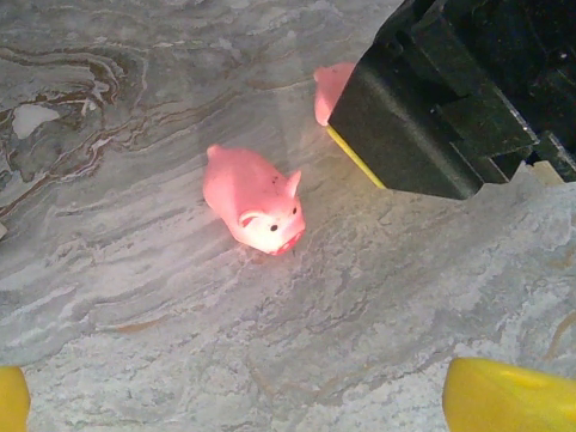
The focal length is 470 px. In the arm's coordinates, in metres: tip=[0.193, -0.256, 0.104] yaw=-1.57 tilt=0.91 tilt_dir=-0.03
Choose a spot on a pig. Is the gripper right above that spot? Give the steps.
Pig: at (252, 198)
Where the gripper would land: (222, 415)
Error right in the image ≈ 0.011 m
Error up in the image ≈ 0.076 m
Image right, in the arm's axes = (cos(yaw), sin(yaw)) = (cos(-1.57), sin(-1.57)) = (0.001, -1.000)
Image up, in the arm's axes = (-sin(yaw), cos(yaw)) = (1.000, 0.001)
Move = error right × image right + error up × image up = 0.011 × (0.001, -1.000) + 0.076 × (1.000, 0.001) = (0.076, -0.011) m
Goal = tip + move = (0.193, -0.256) + (0.076, -0.011) = (0.269, -0.267) m
Distance to move = √(0.076² + (-0.011)²) = 0.077 m
Lined up (within 0.02 m)? 0.077 ≥ 0.02, so no
